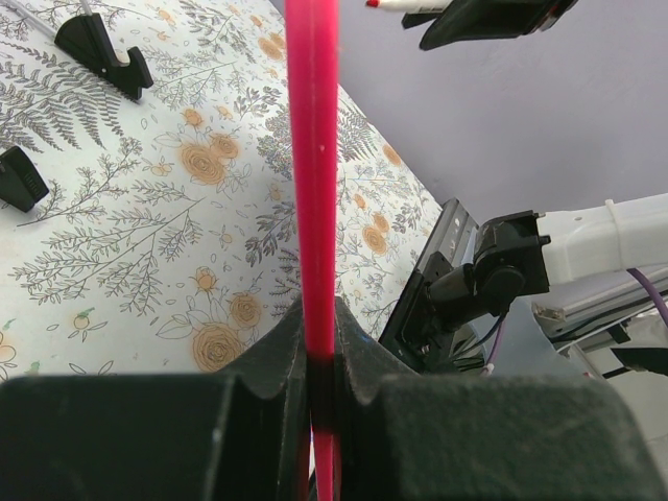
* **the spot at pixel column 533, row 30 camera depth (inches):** 9.7
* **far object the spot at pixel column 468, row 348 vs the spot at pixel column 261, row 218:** spot at pixel column 468, row 348
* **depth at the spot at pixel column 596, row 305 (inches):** 26.6
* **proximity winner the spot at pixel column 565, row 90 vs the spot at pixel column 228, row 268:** spot at pixel column 228, row 268
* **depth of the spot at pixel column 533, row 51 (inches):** 22.6
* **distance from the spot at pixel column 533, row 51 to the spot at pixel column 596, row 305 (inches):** 16.4
